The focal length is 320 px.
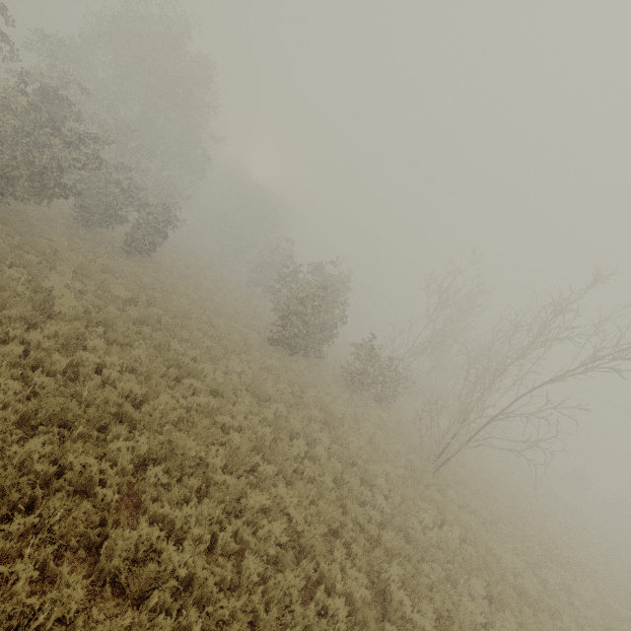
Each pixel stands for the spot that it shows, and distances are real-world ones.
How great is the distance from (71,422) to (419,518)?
9729 mm

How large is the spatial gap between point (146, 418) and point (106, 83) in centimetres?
3116

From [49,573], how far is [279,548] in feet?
11.5

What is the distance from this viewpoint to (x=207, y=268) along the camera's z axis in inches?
1342

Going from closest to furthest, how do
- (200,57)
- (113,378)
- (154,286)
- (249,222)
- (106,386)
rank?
(106,386)
(113,378)
(154,286)
(200,57)
(249,222)

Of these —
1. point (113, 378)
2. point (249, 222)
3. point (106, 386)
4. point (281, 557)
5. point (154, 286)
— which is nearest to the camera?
point (281, 557)

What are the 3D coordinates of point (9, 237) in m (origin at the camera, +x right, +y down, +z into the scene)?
(-11.92, -3.05, 12.28)

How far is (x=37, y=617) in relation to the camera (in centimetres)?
349

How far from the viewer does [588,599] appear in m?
10.8

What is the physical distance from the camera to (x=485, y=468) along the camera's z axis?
2033 cm

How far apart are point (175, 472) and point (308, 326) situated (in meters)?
13.8

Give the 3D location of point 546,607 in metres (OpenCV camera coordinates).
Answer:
(6.93, 8.77, 9.46)

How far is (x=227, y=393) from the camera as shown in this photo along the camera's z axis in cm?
1020

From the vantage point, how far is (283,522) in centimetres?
625

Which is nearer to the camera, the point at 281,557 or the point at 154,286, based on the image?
the point at 281,557

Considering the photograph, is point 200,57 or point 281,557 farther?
point 200,57

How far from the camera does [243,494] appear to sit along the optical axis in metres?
6.63

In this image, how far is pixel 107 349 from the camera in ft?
29.1

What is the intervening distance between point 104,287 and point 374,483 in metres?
12.4

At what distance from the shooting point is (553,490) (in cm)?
2839

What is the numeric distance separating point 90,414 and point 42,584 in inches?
109

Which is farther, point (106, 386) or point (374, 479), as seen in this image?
point (374, 479)

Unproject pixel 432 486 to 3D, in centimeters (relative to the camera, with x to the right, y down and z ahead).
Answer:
(492, 721, 1329)
